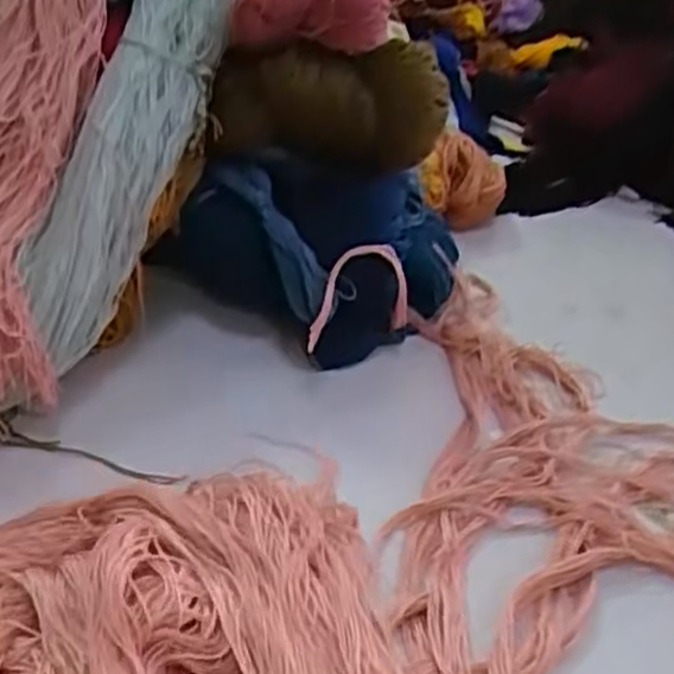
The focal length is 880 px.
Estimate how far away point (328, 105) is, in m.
0.505
